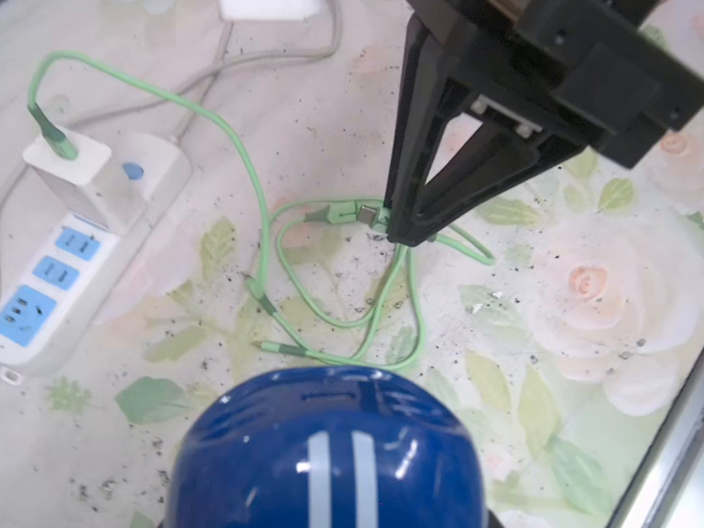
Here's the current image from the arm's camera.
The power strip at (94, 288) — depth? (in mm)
around 310 millimeters

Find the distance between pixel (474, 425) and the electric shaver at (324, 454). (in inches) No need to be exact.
around 10 inches

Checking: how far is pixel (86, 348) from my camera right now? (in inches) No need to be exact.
around 12 inches

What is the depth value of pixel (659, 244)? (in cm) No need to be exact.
around 35 centimeters

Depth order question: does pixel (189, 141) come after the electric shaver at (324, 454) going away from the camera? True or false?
true

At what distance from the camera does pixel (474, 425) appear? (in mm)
around 289 millimeters

